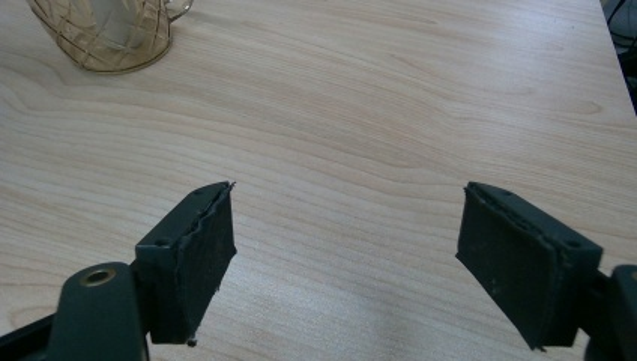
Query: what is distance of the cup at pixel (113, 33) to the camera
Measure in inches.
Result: 8 in
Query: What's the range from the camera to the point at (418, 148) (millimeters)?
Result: 185 mm
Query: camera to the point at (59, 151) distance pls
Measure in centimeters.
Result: 17 cm
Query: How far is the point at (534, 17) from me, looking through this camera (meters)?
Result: 0.27 m
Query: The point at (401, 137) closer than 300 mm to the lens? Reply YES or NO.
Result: YES
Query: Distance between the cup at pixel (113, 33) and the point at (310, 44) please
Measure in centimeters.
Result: 13 cm
